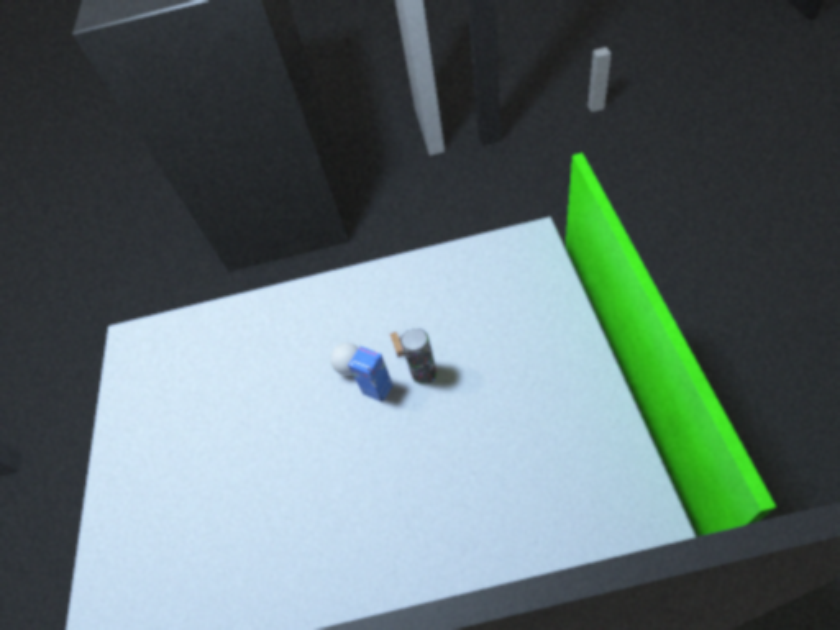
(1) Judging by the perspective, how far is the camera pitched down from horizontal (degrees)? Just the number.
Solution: 54
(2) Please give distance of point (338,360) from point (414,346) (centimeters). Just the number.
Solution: 18.0
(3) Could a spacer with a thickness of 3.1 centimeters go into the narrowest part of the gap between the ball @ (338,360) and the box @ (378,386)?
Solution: no
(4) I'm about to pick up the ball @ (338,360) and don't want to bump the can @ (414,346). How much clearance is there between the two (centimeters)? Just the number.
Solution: 9.6
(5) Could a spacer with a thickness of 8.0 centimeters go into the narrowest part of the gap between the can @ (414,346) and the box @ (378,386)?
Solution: no
